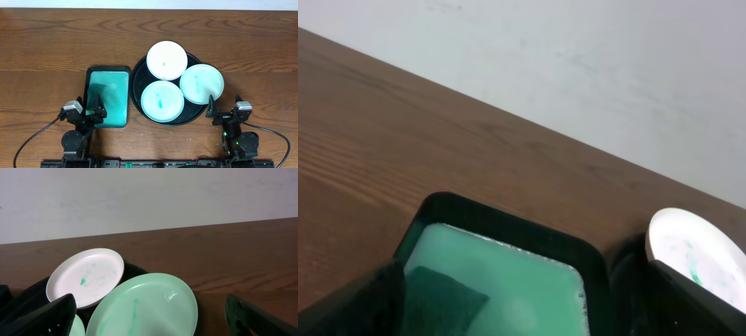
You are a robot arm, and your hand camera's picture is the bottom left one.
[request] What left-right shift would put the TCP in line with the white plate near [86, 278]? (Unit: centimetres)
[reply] Looks like 15.2 centimetres to the left.
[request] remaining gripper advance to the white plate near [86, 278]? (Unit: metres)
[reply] It's 0.238 metres.
